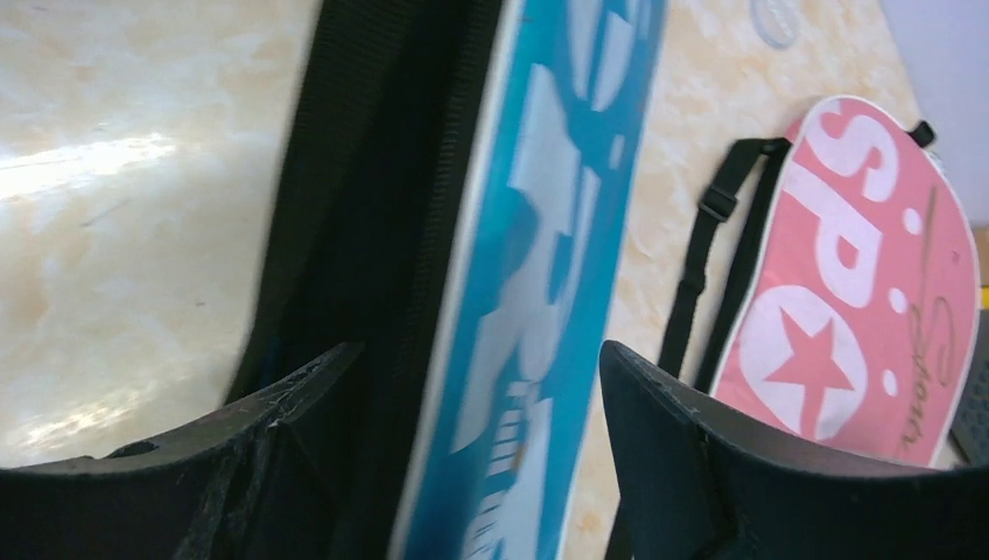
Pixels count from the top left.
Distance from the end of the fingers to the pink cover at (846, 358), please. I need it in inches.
11.5 inches
